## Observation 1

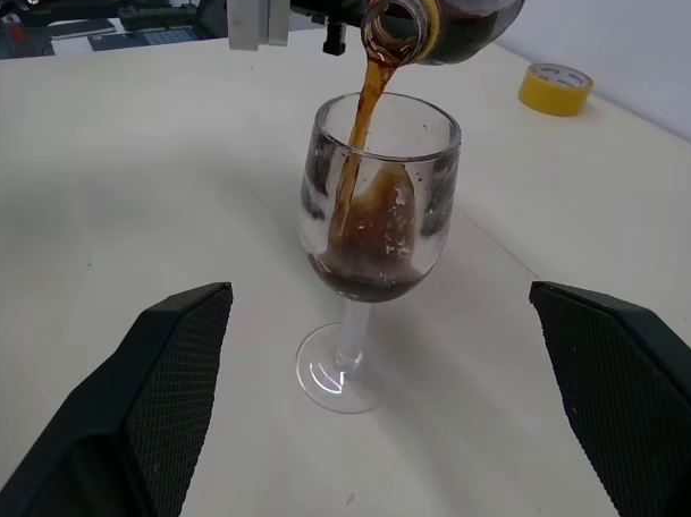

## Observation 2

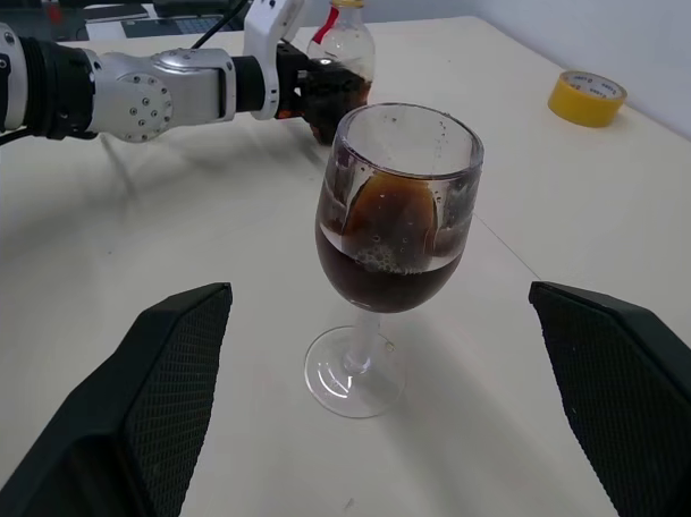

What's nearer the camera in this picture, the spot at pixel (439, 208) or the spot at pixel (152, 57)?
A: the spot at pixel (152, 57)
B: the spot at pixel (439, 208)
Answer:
B
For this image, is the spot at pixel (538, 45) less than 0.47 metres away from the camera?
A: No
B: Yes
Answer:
A
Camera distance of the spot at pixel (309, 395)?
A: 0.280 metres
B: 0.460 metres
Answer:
A
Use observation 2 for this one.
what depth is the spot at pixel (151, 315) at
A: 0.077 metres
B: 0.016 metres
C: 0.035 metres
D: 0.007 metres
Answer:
A
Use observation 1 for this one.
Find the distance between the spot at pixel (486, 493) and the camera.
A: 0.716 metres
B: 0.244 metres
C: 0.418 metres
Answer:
B
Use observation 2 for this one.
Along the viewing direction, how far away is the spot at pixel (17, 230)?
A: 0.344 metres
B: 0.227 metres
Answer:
A
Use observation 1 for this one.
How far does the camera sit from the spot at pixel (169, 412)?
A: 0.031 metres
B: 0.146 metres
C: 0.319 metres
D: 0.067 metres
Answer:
D
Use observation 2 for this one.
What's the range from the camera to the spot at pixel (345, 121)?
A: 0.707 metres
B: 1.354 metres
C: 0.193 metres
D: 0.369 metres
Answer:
C
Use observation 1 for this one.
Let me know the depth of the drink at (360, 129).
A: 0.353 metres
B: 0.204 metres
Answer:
B
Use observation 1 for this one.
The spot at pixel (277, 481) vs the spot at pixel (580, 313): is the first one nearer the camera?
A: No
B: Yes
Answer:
A
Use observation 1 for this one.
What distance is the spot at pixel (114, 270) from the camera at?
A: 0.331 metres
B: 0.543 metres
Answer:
A
